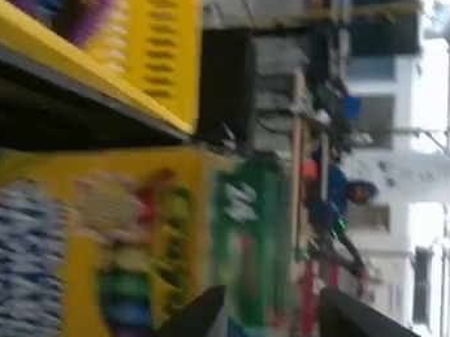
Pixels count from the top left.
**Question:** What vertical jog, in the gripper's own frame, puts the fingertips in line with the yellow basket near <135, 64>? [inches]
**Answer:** Up 2.4 inches.

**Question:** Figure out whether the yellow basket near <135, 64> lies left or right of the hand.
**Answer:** Left.

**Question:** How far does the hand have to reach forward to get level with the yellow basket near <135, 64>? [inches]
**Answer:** 6.0 inches.

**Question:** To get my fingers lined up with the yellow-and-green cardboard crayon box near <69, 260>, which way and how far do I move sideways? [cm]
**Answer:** Left 6.5 centimeters.

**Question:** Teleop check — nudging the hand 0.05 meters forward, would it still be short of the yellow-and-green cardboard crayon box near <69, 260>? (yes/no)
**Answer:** No.

